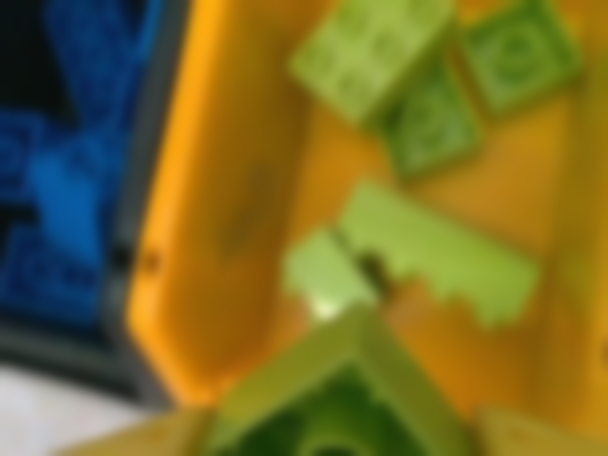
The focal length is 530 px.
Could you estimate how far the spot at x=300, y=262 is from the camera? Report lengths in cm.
17.6 centimetres
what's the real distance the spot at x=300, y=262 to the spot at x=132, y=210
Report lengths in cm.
5.6 centimetres
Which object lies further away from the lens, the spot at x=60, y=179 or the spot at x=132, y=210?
the spot at x=60, y=179
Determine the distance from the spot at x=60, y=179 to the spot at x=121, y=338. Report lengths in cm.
7.0 centimetres
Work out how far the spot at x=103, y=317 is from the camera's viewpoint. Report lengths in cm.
14.9 centimetres
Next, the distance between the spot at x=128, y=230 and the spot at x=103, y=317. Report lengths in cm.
2.5 centimetres
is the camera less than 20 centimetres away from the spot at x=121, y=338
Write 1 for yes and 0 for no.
1
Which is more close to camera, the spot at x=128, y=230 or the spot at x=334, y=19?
the spot at x=128, y=230
